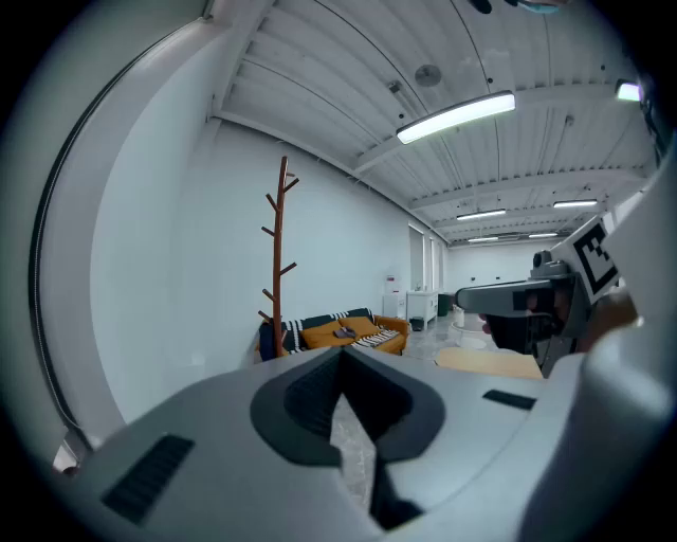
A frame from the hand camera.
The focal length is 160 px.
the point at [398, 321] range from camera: 199.5 cm
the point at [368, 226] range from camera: 248.0 cm
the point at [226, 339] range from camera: 120.5 cm
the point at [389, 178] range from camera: 246.9 cm
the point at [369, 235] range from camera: 248.1 cm
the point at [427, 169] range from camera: 211.9 cm
